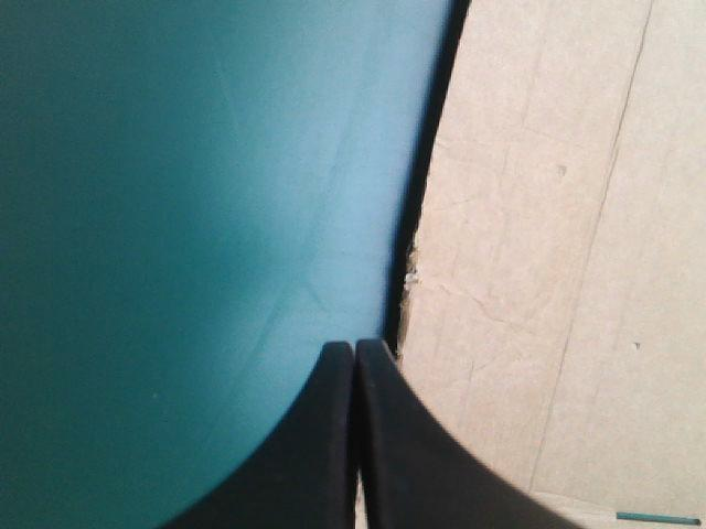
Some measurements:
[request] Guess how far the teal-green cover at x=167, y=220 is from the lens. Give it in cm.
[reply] about 22.6 cm
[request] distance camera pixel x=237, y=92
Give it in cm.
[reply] about 22.8 cm
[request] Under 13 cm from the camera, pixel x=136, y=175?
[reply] no
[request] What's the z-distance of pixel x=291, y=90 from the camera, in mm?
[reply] about 232 mm
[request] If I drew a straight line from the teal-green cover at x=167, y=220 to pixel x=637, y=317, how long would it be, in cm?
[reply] about 23.7 cm
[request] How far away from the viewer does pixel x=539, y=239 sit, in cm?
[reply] about 26.6 cm
